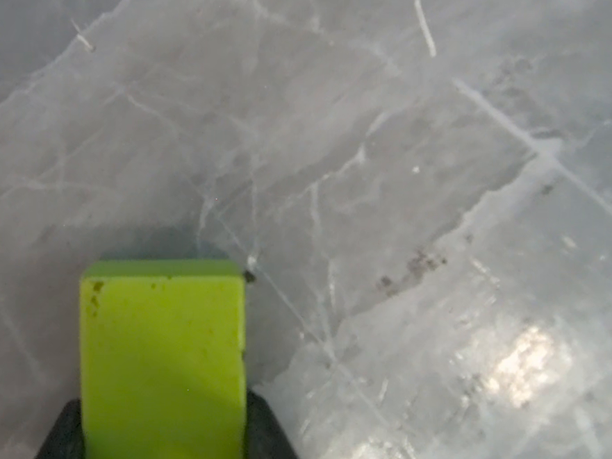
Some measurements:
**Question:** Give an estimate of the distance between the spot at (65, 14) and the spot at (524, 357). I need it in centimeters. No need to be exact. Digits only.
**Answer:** 12

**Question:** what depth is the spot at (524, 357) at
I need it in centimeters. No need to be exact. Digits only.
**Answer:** 12

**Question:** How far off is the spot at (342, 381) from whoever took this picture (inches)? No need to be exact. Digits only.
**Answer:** 4

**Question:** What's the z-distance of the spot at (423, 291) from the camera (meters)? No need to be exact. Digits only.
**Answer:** 0.11

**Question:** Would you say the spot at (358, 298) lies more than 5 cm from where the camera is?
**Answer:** yes

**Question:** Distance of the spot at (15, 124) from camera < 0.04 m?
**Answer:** no

